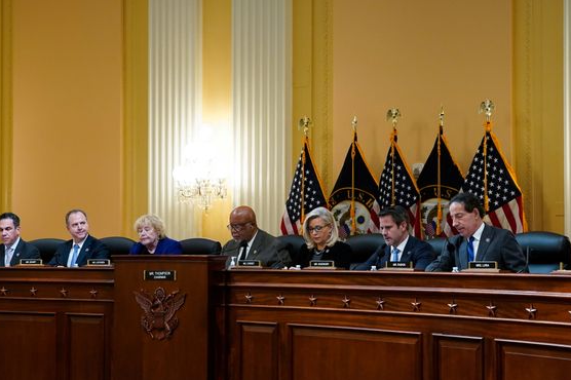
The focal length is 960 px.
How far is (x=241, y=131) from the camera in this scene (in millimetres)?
9206

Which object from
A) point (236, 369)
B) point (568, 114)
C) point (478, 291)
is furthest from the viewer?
point (568, 114)

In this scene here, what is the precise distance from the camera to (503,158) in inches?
298

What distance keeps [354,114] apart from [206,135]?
60.1 inches

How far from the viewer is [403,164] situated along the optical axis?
26.4 ft

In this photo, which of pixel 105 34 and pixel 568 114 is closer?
pixel 568 114

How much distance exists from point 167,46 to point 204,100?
705mm

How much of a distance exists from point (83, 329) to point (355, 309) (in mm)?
2026

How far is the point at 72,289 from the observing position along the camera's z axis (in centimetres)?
596

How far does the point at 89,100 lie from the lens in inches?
403

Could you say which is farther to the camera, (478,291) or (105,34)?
(105,34)

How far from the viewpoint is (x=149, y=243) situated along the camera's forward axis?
693cm

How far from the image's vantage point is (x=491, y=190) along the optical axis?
24.7 ft

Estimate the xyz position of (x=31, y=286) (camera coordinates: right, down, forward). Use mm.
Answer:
(-1619, 612, 6094)

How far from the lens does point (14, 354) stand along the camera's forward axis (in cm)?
607

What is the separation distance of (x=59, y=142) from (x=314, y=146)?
3.15 metres

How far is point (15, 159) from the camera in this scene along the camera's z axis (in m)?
10.7

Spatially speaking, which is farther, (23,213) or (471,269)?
(23,213)

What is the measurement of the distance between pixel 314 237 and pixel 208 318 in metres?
1.13

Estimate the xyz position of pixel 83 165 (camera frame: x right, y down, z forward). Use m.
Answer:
(-2.15, -0.26, 10.22)

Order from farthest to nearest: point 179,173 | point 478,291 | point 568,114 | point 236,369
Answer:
1. point 179,173
2. point 568,114
3. point 236,369
4. point 478,291

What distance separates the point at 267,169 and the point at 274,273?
13.0 feet

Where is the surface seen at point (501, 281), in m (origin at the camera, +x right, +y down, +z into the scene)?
(0.90, 0.38, 3.99)
